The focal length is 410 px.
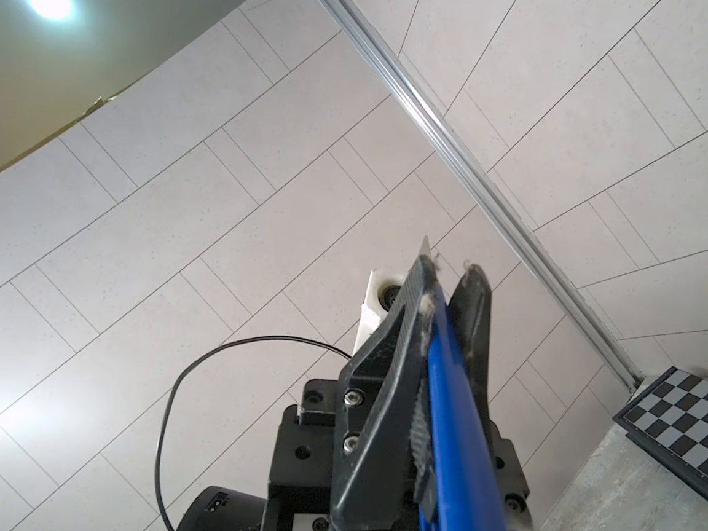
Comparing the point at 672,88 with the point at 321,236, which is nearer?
the point at 672,88

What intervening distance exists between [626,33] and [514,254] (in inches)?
15.46

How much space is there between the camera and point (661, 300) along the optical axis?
1.941 ft

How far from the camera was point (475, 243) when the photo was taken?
767 millimetres

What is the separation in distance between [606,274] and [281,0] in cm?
72.8

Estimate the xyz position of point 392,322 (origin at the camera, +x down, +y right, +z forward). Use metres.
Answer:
(0.020, 0.014, 0.143)

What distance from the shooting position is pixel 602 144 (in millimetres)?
531

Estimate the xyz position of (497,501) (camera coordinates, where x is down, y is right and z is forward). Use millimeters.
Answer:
(43, 28, 73)

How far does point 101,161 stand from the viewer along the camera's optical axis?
28.76 inches

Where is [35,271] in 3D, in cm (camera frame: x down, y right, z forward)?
(1.4, -46.0, 68.1)

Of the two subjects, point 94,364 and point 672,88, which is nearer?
point 672,88

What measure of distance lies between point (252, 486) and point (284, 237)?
378 mm

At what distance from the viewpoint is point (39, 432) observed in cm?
62.6

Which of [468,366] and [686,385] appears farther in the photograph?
[686,385]

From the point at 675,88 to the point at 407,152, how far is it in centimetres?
43.8

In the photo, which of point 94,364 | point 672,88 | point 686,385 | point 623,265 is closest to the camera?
point 672,88

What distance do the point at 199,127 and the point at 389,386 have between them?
28.75 inches

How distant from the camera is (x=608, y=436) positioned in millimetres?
632

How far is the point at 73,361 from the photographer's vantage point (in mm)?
656

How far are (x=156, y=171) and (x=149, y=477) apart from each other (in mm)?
445

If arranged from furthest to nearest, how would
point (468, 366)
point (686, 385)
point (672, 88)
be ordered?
1. point (686, 385)
2. point (672, 88)
3. point (468, 366)

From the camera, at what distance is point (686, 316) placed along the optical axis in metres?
0.568

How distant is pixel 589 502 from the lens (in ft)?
1.813
